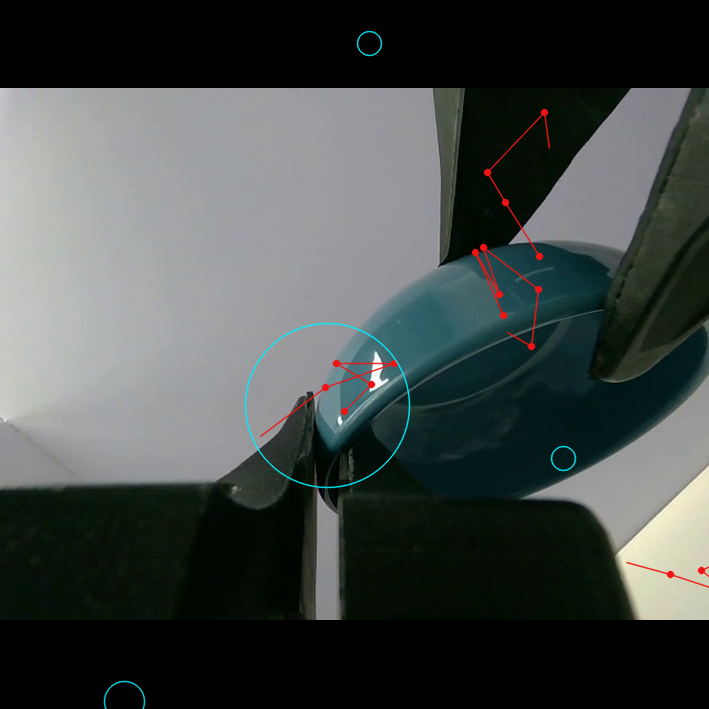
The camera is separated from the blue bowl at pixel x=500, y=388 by 17.6 cm.
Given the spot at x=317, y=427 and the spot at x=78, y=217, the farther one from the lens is the spot at x=78, y=217.
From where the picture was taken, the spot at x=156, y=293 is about 61.8 cm away.
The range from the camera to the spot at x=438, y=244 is 53.9 cm.
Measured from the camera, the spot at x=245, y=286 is 59.2 cm away.
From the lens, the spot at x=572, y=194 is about 54.2 cm away.
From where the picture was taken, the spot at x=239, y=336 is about 61.4 cm away.
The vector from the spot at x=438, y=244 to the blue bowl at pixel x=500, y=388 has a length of 39.6 cm.
